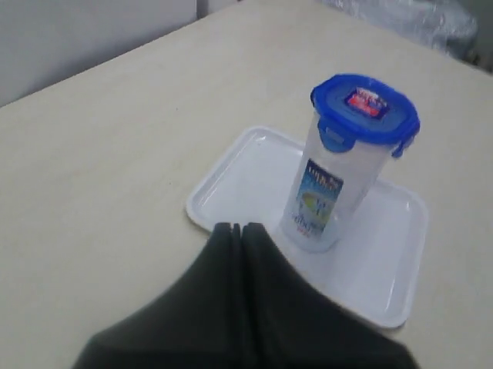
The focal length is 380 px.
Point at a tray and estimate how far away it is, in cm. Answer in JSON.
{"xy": [367, 273], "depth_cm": 41.0}
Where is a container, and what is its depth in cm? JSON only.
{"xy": [365, 123], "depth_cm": 30.7}
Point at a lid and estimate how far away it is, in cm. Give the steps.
Position in the image: (358, 108)
Endpoints: (317, 110), (418, 119)
Apparent size = sqrt((418 - 317)^2 + (119 - 110)^2) = 101 px
Real size: about 8.7 cm
Depth = focal length * real size / apparent size = 380 * 8.7 / 101 = 32.7 cm
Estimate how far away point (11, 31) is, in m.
0.47
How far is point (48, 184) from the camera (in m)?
0.43
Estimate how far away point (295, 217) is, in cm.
40.5
